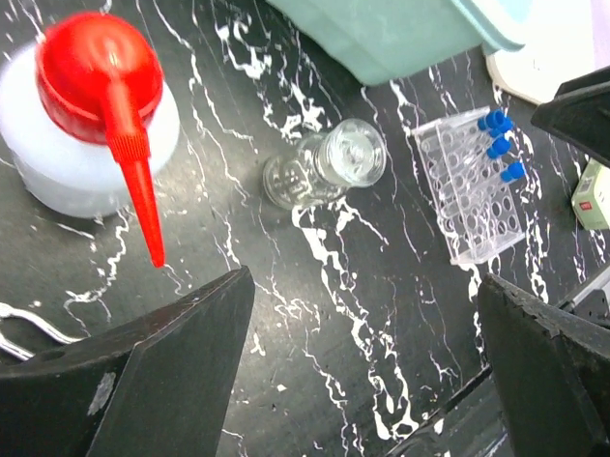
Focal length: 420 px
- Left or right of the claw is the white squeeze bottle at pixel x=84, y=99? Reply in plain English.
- Hmm, left.
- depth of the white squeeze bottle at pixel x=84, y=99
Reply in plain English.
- About 11.6 centimetres from the camera.
